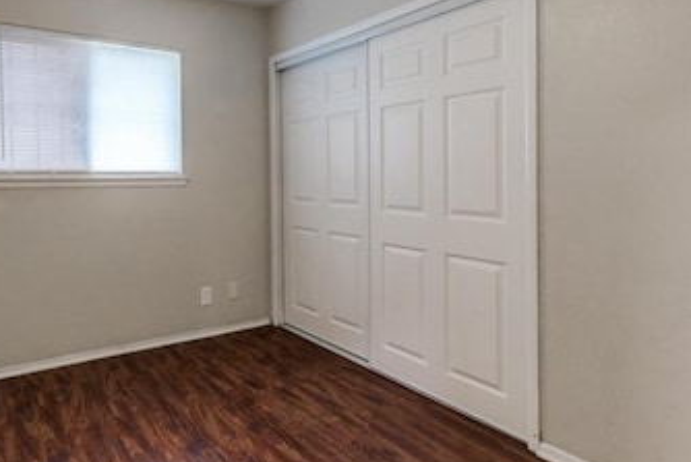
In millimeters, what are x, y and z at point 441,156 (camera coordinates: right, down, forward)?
(448, -404, 2604)

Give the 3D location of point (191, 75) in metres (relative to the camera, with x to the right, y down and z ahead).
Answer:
(-1.11, -1.11, 3.15)

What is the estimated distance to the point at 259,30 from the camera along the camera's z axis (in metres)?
3.50

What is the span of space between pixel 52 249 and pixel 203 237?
1.04 meters

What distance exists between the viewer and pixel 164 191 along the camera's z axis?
3104 mm

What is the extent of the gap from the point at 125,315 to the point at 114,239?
0.51 m

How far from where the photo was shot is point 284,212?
367 cm

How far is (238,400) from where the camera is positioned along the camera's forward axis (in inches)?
101

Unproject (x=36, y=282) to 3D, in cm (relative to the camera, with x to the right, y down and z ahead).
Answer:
(-186, 32, 259)

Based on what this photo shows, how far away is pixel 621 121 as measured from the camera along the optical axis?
1.99 metres

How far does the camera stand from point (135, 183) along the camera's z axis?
2.94 m

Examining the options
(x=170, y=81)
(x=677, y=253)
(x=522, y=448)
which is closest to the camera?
(x=677, y=253)

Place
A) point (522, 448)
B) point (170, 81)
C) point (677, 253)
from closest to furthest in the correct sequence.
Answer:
point (677, 253)
point (522, 448)
point (170, 81)

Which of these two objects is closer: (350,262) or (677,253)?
(677,253)

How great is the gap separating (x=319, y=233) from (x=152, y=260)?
1174mm

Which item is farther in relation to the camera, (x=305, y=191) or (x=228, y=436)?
(x=305, y=191)

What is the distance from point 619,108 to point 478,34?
2.32ft

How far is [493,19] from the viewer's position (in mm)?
2312

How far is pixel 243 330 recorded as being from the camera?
3629 millimetres

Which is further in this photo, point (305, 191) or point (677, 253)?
point (305, 191)

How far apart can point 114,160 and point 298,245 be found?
1.47 metres

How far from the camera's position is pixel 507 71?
2.30m

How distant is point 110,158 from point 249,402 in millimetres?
1693
